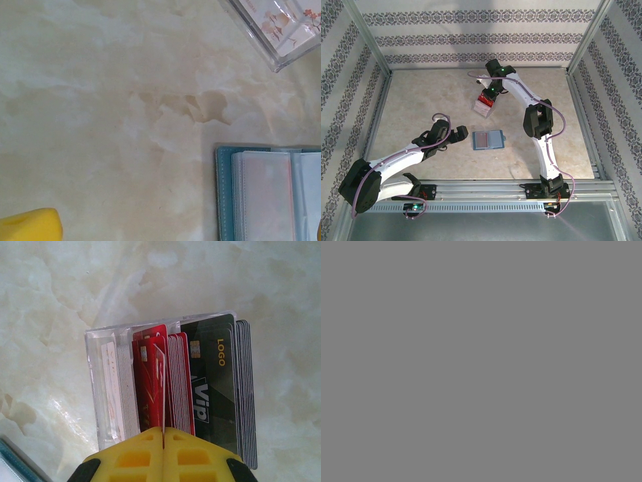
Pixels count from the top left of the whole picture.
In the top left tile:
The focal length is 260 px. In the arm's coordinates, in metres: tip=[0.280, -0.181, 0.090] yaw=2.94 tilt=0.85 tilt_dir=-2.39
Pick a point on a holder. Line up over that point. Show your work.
Holder: pixel (278, 17)
Going straight down, the gripper lands at: (118, 206)
Gap right in the image ≈ 0.125 m
Gap up in the image ≈ 0.159 m
Image right, in the arm's axes = (cos(yaw), sin(yaw)) = (cos(2.94), sin(2.94)) = (-0.980, 0.200)
Image up, in the arm's axes = (-sin(yaw), cos(yaw)) = (-0.200, -0.980)
Move = gap right × image right + gap up × image up = 0.125 × (-0.980, 0.200) + 0.159 × (-0.200, -0.980) = (-0.154, -0.131) m
Target = tip + move = (0.280, -0.181) + (-0.154, -0.131) = (0.126, -0.312) m
Length of the move = √((-0.154)² + (-0.131)²) = 0.202 m
Already lined up (within 0.02 m)? 0.202 ≥ 0.02, so no
